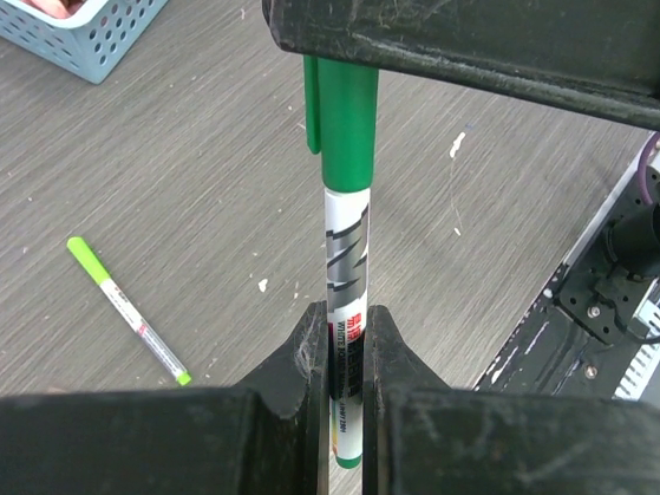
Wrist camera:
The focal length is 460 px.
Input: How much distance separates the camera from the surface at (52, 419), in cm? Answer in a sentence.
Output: In camera coordinates, the surface at (52, 419) has a depth of 3.5 cm.
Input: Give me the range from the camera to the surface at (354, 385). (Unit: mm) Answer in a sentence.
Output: The distance between the lens and the surface at (354, 385) is 125 mm.
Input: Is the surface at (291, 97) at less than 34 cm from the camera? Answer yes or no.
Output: no
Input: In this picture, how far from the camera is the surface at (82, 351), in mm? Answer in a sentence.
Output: The camera sees the surface at (82, 351) at a depth of 348 mm.
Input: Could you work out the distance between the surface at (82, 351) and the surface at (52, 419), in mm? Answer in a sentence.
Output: The surface at (82, 351) and the surface at (52, 419) are 360 mm apart.
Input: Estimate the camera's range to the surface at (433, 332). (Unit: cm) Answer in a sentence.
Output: The surface at (433, 332) sits 39.5 cm from the camera.
